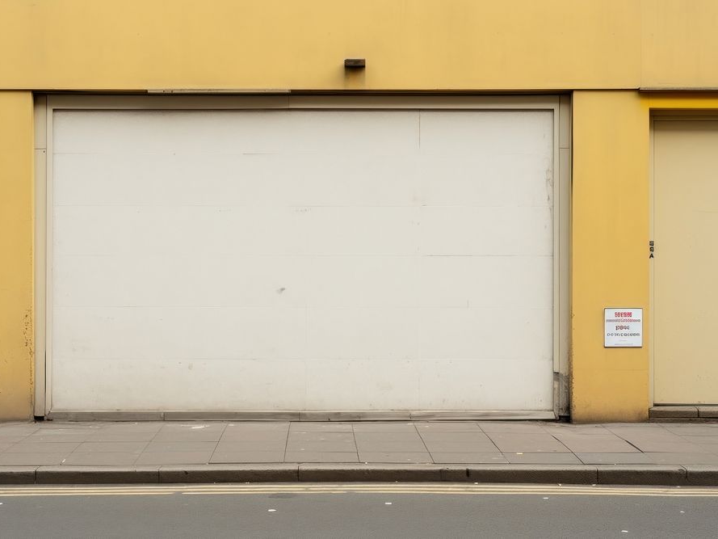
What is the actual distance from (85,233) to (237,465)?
390cm

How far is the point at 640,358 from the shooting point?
10.1 metres

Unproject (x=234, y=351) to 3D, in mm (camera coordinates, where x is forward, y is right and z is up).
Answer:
(10142, -1534, -1016)

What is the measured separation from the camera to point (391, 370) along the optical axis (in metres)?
10.2

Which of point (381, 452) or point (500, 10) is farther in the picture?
point (500, 10)

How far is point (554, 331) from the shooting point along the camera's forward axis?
1025 cm

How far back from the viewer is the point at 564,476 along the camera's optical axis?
7.81m

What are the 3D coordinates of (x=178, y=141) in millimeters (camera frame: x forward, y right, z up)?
(10131, -2221, 1574)

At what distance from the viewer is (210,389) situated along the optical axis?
10130 millimetres

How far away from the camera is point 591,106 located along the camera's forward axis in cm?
1007

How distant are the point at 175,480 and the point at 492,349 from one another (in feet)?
14.2

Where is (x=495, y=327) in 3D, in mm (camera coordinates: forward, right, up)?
(10246, 1692, -721)

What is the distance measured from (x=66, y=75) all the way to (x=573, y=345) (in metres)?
6.93

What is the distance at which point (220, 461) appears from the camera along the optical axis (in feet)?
26.2

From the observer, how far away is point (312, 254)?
400 inches

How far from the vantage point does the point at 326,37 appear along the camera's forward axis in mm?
9941

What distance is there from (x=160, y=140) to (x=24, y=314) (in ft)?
8.78

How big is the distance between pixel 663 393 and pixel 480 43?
16.0ft

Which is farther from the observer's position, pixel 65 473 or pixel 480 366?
pixel 480 366

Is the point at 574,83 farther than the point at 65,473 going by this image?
Yes

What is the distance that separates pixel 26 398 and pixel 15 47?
166 inches
